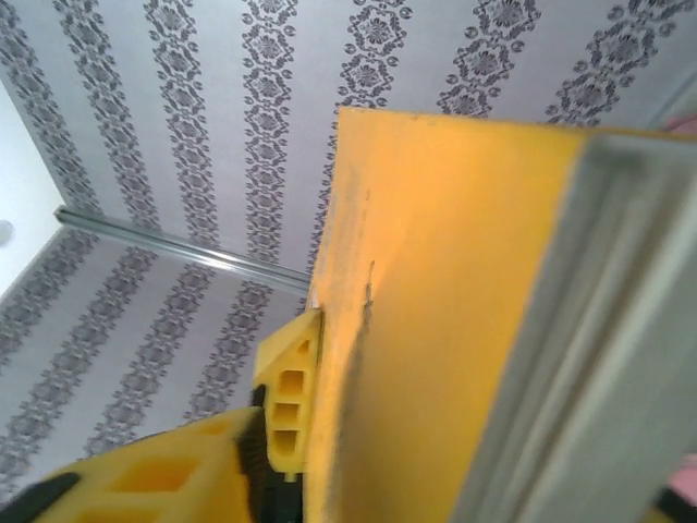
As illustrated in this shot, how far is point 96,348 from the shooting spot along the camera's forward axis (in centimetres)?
82.7

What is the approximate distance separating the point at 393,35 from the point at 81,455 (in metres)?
0.820

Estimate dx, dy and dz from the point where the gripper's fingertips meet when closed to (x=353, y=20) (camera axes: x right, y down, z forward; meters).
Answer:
(0.005, -0.329, 0.415)

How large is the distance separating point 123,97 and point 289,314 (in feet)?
1.678

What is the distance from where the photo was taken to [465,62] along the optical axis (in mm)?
519

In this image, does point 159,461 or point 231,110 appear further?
point 231,110

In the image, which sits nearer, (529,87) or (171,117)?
(529,87)

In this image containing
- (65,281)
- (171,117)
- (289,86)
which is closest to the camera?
(289,86)

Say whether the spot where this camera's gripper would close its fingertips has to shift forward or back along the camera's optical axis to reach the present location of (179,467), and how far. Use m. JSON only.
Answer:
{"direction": "back", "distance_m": 0.024}

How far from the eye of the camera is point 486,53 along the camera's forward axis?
504mm

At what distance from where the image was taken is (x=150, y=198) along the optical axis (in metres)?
0.872

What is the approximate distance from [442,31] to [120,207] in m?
0.750

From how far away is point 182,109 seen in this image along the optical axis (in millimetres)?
672

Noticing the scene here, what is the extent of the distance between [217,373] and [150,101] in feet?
1.654

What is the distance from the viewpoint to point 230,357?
86.5cm

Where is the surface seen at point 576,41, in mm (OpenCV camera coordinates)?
(253, -249, 471)

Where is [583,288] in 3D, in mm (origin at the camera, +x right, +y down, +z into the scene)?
(23, 2, 42)

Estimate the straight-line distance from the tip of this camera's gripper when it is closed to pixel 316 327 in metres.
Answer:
0.086

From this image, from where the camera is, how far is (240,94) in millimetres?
627

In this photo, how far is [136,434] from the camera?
2.492 ft

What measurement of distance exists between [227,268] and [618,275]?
0.968m

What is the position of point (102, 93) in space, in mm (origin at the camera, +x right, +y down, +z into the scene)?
(-393, -277, 679)

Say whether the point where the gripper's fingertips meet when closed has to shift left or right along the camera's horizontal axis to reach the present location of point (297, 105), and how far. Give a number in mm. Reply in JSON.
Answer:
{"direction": "left", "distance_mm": 75}

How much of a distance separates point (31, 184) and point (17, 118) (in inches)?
5.25

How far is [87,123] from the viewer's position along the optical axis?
74.0 centimetres

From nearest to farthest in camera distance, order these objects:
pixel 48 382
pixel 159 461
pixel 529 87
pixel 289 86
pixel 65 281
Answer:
pixel 159 461 → pixel 529 87 → pixel 289 86 → pixel 48 382 → pixel 65 281

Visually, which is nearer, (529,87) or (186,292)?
(529,87)
